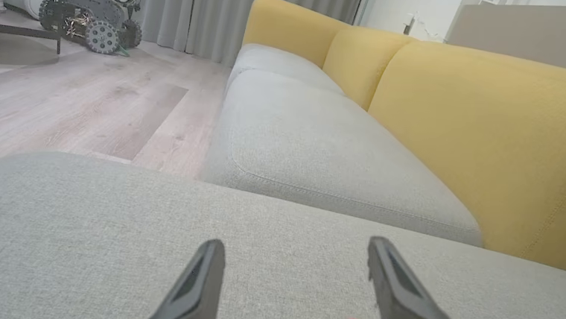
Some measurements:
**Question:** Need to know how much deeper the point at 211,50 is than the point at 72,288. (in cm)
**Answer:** Seen from the camera, the point at 211,50 lies further off than the point at 72,288 by about 336.7 cm.

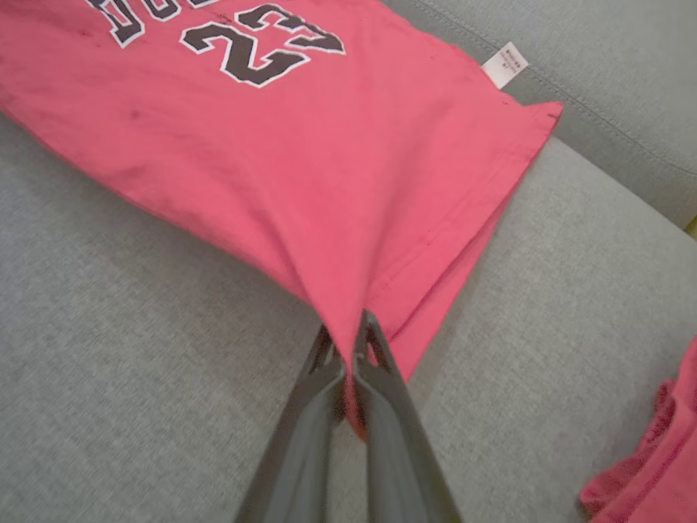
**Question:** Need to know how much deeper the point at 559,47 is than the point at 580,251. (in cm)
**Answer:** Seen from the camera, the point at 559,47 lies further off than the point at 580,251 by about 18.8 cm.

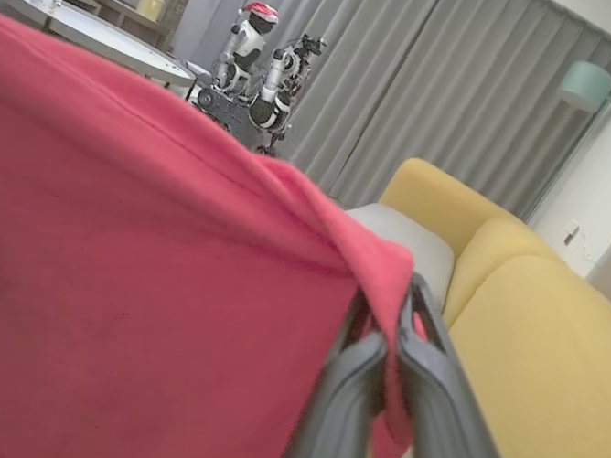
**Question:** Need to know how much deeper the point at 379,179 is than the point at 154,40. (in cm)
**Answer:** Seen from the camera, the point at 379,179 lies further off than the point at 154,40 by about 60.9 cm.

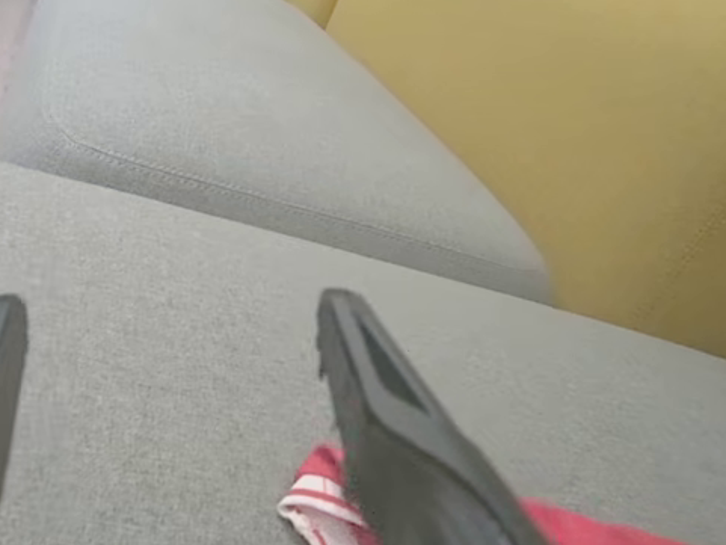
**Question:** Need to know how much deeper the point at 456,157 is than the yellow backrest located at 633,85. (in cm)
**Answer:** Seen from the camera, the point at 456,157 lies further off than the yellow backrest located at 633,85 by about 15.0 cm.

